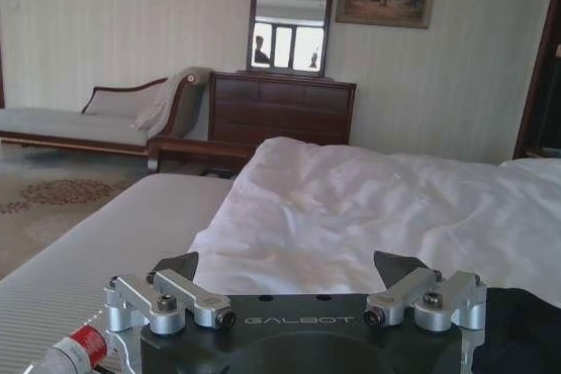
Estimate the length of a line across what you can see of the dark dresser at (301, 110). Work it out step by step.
True size ≈ 112.9 cm
Endpoints: (209, 106), (352, 113)
Apparent size = sqrt((352 - 209)^2 + (113 - 106)^2) = 143 px
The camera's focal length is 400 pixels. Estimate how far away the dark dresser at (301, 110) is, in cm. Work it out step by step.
Distance from the camera = focal length * true size / apparent size = 400 * 112.9 / 143 = 315.8 cm
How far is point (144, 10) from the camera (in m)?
3.503
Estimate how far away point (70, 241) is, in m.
1.034
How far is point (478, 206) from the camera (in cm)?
103.7
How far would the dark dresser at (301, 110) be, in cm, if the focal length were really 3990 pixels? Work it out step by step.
Distance from the camera = focal length * true size / apparent size = 3990 * 112.9 / 143 = 3150.1 cm
